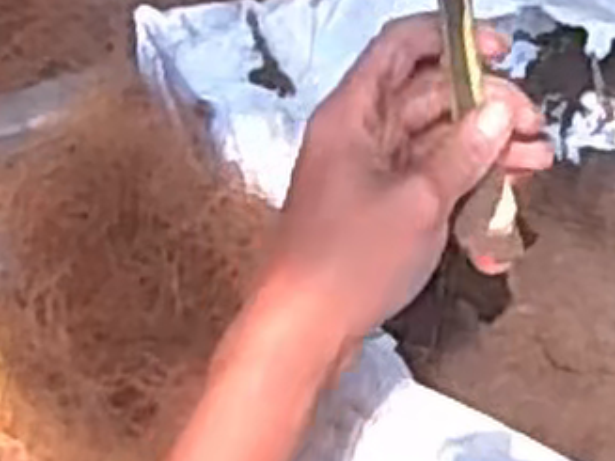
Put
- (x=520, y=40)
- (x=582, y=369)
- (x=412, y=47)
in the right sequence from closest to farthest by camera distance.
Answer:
(x=412, y=47)
(x=582, y=369)
(x=520, y=40)

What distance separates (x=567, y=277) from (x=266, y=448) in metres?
0.300

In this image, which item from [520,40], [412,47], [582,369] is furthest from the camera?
[520,40]

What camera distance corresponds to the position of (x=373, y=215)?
0.509 metres

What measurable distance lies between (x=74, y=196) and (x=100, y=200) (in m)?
0.016

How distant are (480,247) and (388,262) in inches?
2.83

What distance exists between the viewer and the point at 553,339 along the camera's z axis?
730 millimetres

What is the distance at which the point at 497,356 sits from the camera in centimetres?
73.2

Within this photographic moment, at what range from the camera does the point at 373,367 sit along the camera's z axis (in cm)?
73.1

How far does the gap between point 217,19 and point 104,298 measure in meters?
0.172

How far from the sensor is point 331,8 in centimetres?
78.3

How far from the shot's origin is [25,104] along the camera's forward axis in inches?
33.01

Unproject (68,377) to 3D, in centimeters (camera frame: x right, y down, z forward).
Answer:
(-11.6, 7.2, 73.1)

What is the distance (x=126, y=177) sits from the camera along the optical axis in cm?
74.3

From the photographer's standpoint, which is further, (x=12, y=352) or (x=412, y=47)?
(x=12, y=352)

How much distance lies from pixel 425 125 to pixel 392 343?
0.198m

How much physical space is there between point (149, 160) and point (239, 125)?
5.4 cm

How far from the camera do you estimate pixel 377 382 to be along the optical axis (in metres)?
0.728

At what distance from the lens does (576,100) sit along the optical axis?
0.797 meters

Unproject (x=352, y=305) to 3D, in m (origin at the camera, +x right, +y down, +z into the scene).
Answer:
(0.016, 0.026, 0.503)

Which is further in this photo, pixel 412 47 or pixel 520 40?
pixel 520 40

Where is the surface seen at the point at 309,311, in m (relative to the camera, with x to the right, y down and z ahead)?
(0.001, 0.028, 0.499)
